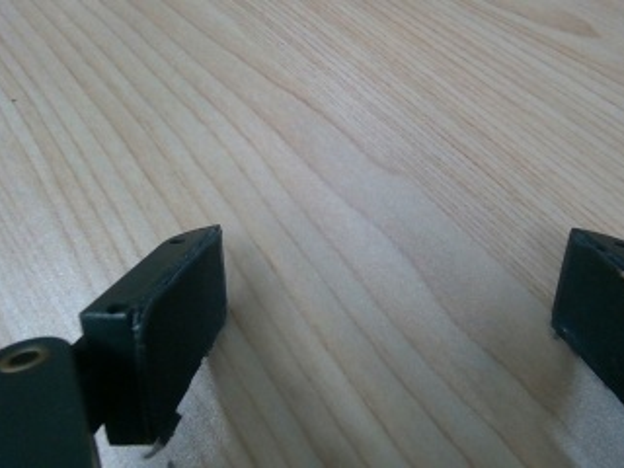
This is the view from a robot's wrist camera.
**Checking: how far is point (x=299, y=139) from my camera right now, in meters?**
0.128 meters

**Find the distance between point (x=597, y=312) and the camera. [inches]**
2.9 inches

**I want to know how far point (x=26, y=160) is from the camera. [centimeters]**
13.1 centimeters

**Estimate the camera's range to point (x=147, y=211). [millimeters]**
120 millimeters

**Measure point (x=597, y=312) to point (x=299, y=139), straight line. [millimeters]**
89 millimeters

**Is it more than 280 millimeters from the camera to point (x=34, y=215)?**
no

